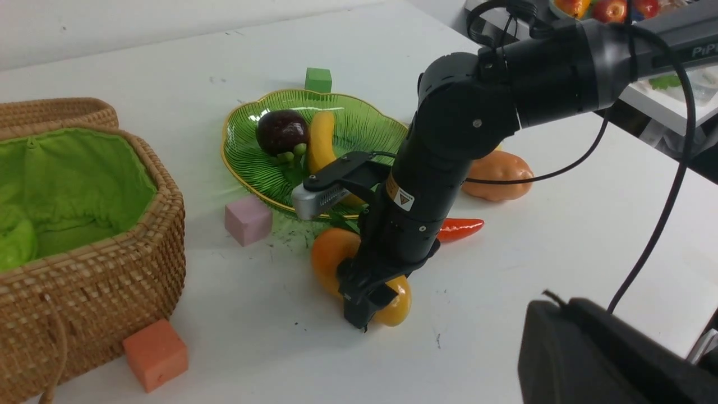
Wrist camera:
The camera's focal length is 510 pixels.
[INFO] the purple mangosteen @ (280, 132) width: 6.1 centimetres
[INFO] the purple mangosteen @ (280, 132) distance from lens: 58.3 centimetres
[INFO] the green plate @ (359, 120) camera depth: 67.9 centimetres
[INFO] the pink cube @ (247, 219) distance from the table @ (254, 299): 7.9 centimetres
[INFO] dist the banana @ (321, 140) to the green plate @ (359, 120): 9.5 centimetres
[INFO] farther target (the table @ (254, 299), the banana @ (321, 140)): The banana
